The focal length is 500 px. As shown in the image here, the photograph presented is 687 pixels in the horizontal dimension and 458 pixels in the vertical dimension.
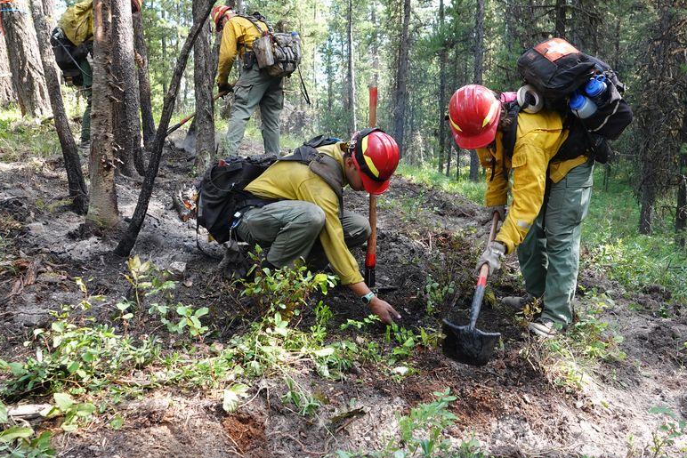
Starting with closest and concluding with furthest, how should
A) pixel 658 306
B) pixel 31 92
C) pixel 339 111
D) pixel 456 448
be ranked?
pixel 456 448 → pixel 658 306 → pixel 31 92 → pixel 339 111

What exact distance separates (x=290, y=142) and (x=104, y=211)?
487 inches

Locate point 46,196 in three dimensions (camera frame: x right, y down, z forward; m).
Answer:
(-3.07, -0.34, 5.45)

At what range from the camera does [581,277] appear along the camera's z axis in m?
5.36

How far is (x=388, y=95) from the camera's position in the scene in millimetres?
40841

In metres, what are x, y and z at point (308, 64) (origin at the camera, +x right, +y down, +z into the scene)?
(-2.51, -12.07, 36.82)

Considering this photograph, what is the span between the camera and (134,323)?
134 inches

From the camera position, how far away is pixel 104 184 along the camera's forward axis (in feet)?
14.8

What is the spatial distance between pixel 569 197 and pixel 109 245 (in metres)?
3.84

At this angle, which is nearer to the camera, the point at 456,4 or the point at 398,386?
the point at 398,386

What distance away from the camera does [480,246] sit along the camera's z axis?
482cm

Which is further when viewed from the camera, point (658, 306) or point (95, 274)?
point (658, 306)

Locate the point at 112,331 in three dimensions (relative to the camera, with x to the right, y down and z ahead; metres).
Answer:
(-1.33, 0.59, 3.03)

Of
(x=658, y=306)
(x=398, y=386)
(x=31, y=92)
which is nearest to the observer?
(x=398, y=386)

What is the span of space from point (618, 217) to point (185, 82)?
26318 mm

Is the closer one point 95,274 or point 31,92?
point 95,274

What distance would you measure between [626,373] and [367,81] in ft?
154

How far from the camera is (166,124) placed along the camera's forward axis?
13.3 feet

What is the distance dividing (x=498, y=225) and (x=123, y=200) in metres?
4.06

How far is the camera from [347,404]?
2.89 m

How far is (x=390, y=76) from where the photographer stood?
37.2 metres

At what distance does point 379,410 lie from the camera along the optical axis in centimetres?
287

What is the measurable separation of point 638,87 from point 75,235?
16413mm
